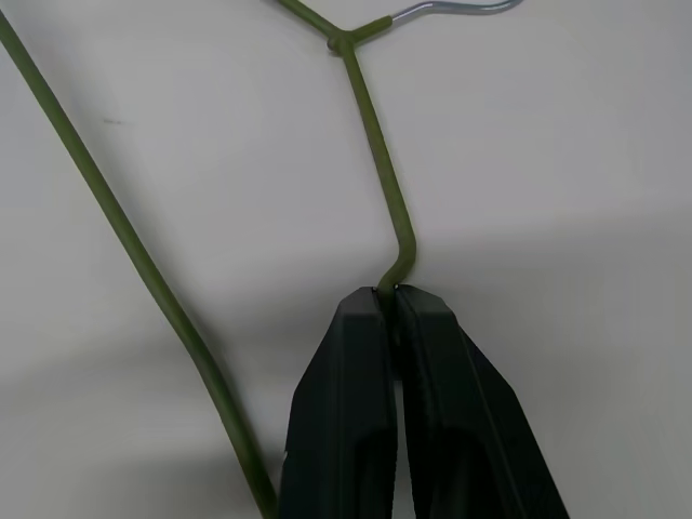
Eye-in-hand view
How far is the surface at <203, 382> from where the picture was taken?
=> 91 millimetres
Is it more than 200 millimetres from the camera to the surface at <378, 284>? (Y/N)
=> N
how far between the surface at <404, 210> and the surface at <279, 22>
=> 61 millimetres
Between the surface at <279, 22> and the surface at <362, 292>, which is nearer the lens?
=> the surface at <362, 292>
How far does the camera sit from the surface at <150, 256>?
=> 97 millimetres
